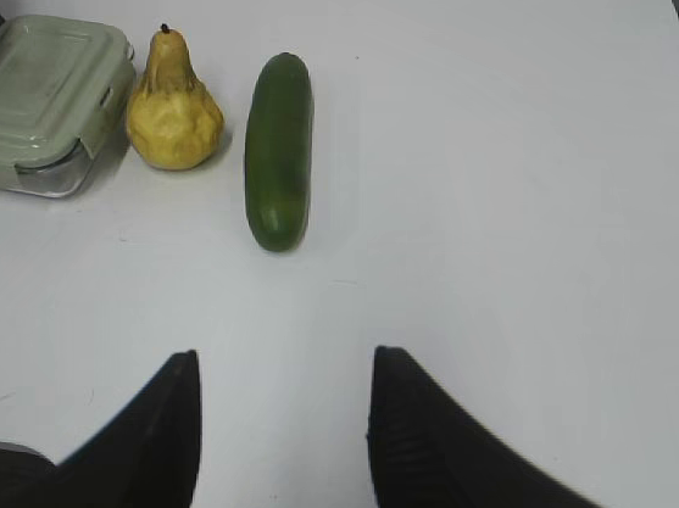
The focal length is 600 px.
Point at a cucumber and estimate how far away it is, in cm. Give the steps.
Location: (277, 163)
Endpoints: (245, 150), (310, 153)
Apparent span = √((310 − 245)² + (153 − 150)²) = 65 px
True span ≈ 4.5 cm
Depth = focal length × true span ÷ apparent span = 600 × 4.5 ÷ 65 = 41.5 cm
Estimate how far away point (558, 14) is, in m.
0.57
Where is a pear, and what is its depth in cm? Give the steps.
Location: (173, 117)
Endpoints: (126, 121), (202, 83)
Apparent span = √((202 − 126)² + (121 − 83)²) = 85 px
True span ≈ 5.8 cm
Depth = focal length × true span ÷ apparent span = 600 × 5.8 ÷ 85 = 40.9 cm
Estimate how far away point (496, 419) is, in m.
0.35
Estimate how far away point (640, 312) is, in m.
0.39
